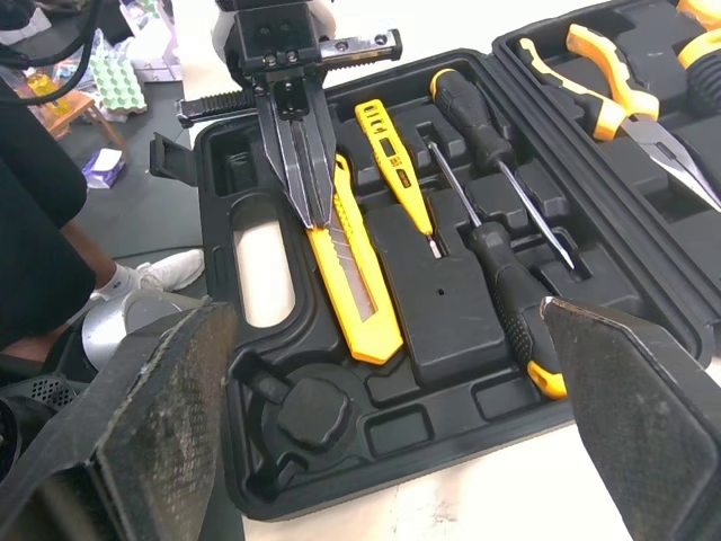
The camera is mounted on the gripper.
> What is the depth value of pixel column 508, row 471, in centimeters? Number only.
16.4
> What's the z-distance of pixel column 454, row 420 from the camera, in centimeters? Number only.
17.3
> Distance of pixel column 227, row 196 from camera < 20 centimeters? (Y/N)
N.
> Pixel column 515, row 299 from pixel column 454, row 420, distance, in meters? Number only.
0.056
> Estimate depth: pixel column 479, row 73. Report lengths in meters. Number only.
0.268
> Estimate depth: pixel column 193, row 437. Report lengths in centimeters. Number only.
7.1
